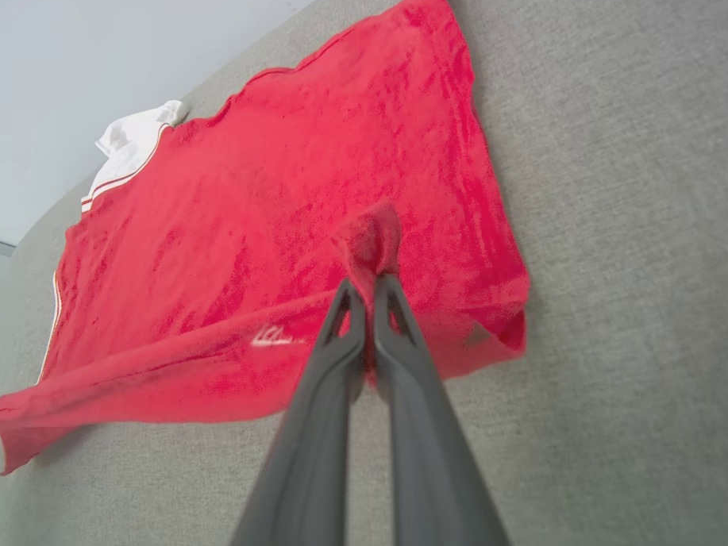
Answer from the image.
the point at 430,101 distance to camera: 20.6 centimeters.
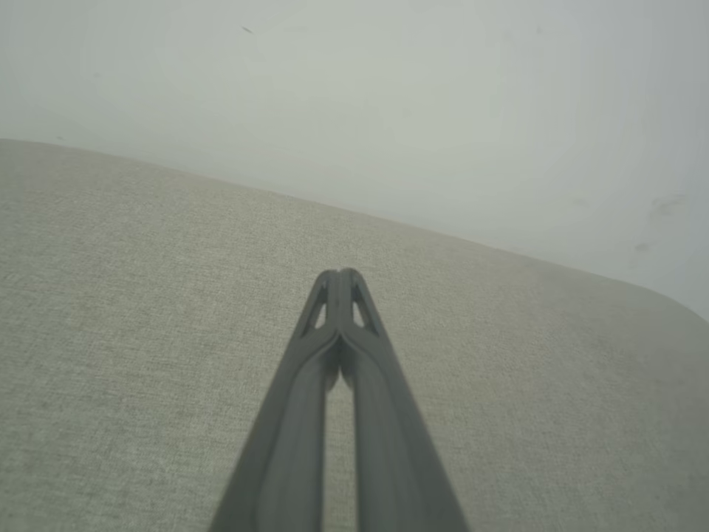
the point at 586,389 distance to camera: 30.6 centimeters.
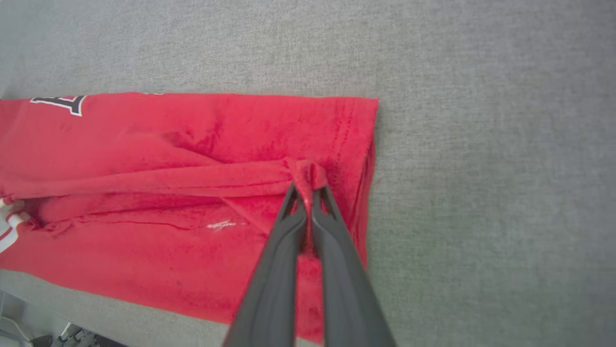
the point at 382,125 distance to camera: 13.1 centimeters.
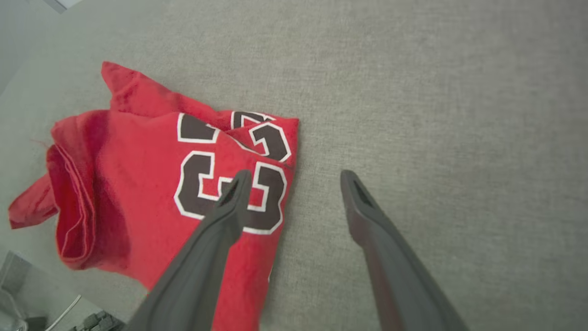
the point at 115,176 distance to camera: 16.4 centimeters.
